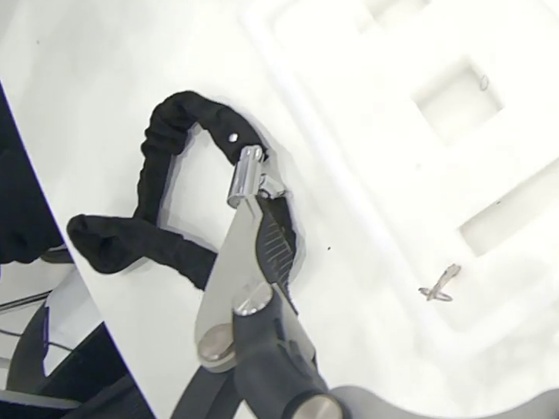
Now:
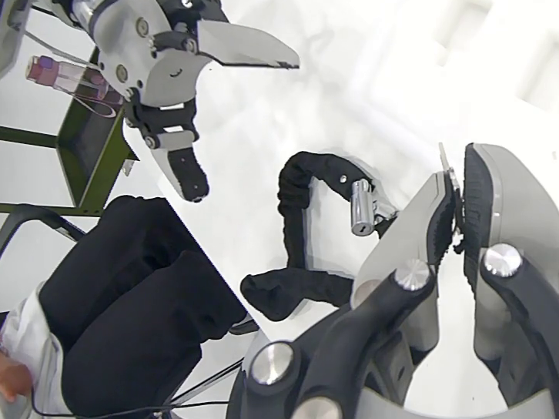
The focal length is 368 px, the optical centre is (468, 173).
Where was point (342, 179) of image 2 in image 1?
[232, 137]
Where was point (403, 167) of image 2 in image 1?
[300, 144]
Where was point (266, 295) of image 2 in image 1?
[98, 242]
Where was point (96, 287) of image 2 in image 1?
out of view
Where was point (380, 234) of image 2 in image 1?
[262, 213]
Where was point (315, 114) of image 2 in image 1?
[220, 53]
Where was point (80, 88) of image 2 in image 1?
out of view
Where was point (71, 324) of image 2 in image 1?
out of view
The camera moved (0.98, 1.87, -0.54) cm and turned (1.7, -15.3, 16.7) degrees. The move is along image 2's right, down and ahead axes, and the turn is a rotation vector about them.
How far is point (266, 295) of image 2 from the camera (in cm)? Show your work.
Same point in image 1: (98, 242)
Lens distortion: too large to triangulate
Estimated depth: about 34.7 cm
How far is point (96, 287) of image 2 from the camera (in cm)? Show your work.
Same point in image 1: out of view, so can't triangulate
Estimated depth: about 66.1 cm
